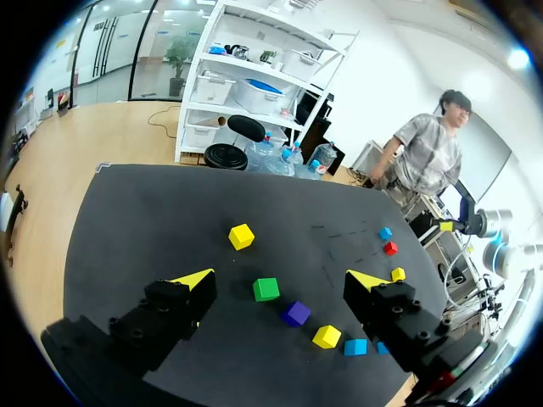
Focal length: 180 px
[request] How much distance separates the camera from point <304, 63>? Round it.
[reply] Roughly 107cm.
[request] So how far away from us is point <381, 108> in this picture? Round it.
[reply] Roughly 195cm.
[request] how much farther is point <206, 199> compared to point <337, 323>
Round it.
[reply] Roughly 7cm.
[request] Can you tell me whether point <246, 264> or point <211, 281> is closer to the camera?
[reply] Point <211, 281>.
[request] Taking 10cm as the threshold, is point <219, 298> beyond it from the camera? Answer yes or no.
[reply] Yes.
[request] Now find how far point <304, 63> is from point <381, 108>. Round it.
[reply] Roughly 156cm.
